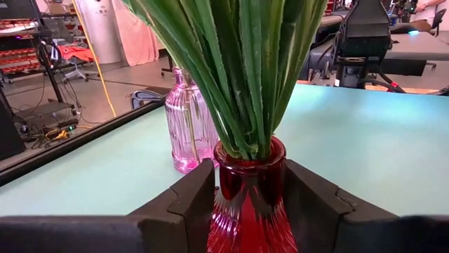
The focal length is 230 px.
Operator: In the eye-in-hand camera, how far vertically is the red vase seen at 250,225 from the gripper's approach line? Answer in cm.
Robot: Down: 1.6 centimetres
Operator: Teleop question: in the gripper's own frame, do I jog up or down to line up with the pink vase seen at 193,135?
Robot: Down
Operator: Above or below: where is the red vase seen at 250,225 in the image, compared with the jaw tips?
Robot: Below
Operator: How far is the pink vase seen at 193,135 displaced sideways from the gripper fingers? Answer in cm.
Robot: Left: 4.8 centimetres
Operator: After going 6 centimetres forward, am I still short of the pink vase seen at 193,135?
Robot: Yes
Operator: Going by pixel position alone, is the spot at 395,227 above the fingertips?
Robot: No
